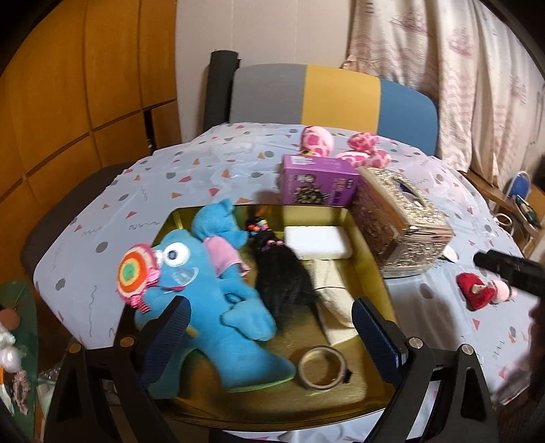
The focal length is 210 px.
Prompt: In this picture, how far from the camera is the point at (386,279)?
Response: The camera is 27.6 cm from the point at (386,279).

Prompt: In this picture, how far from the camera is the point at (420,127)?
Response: The camera is 75.8 cm from the point at (420,127).

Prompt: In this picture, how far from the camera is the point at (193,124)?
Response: The camera is 126.7 cm from the point at (193,124).

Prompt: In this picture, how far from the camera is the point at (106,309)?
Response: The camera is 21.6 cm from the point at (106,309).

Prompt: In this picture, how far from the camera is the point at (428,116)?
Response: The camera is 71.8 cm from the point at (428,116).

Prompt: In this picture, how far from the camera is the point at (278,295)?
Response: The camera is 20.1 cm from the point at (278,295).

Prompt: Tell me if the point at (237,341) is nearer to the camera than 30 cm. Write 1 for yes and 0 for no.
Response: 1

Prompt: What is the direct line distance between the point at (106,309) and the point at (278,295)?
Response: 24.5 cm or so.

